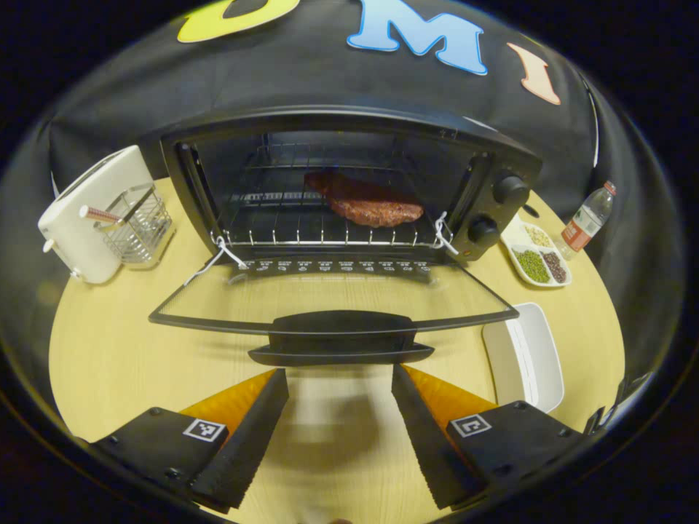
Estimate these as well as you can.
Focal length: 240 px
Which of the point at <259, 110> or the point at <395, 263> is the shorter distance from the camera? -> The point at <259, 110>
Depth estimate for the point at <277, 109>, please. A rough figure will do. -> 13 centimetres
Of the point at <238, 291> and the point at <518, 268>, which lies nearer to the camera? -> The point at <238, 291>
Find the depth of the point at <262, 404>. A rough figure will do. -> 9 centimetres
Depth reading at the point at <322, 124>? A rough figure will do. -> 14 centimetres
